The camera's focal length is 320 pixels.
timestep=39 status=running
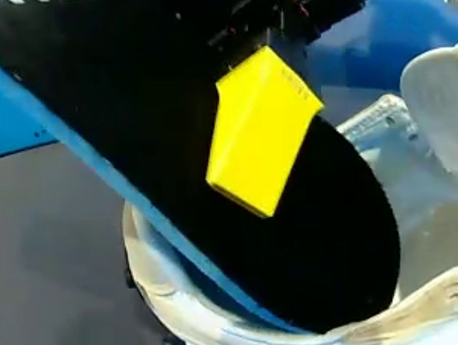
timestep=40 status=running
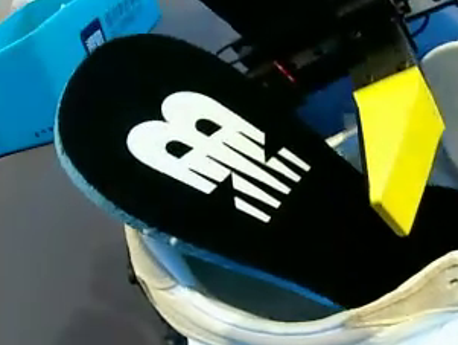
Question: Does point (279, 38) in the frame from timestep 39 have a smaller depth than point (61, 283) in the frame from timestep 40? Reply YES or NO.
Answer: YES.

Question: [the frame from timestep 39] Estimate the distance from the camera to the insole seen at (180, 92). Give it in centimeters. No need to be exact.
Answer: 8

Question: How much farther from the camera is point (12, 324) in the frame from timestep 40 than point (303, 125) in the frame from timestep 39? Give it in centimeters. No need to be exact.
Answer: 12

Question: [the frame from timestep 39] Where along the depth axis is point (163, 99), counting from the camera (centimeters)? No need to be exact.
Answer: 8

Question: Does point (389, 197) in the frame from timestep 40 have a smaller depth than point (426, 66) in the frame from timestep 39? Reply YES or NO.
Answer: YES.

